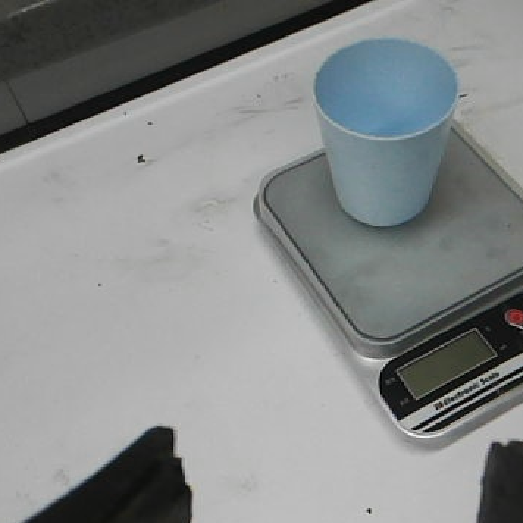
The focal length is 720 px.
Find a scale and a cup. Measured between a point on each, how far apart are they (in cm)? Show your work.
Scale: at (460, 307), depth ≈ 40.0 cm
Cup: at (385, 91), depth ≈ 40.3 cm
Gap in the image plane ≈ 12.7 cm
Depth gap = 40.3 - 40.0 = 0.3 cm
Straight-line distance = √(gap in the image plane² + depth gap²) = √(12.7² + 0.3²) = 12.7 cm
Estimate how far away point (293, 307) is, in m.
0.443
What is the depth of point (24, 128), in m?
0.528
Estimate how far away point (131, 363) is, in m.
0.426
